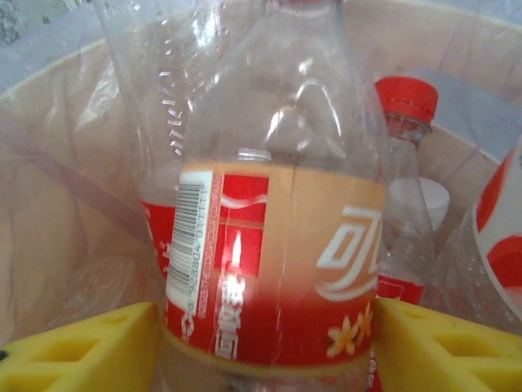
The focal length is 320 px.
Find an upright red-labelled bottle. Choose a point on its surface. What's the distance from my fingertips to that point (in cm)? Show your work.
Where the fingertips would meet: at (265, 316), depth ≈ 9.3 cm
Upright red-labelled bottle: at (277, 262), depth ≈ 7.1 cm
Forward = object depth - fingertip depth = 7.1 - 9.3 = -2.2 cm
Right of the fingertips ≈ 0.2 cm
Down from the fingertips ≈ -2.1 cm
Straight-line distance = sqrt(forward^2 + right^2 + down^2) = sqrt((-2.2)^2 + 0.2^2 + (-2.1)^2) = 3.0 cm
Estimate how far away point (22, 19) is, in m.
0.460
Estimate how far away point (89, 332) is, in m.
0.072
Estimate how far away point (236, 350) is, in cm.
7.4
